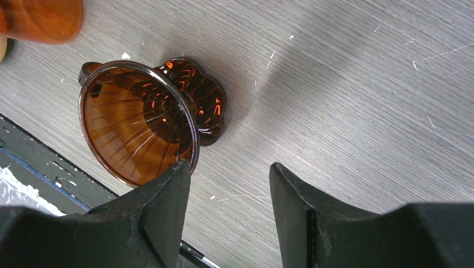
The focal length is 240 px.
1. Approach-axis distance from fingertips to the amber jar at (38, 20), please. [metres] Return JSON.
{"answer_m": 0.144}
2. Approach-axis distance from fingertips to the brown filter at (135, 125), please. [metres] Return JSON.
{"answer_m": 0.073}
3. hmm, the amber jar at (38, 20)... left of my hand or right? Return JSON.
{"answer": "left"}
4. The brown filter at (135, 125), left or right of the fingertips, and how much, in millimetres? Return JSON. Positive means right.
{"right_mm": -90}
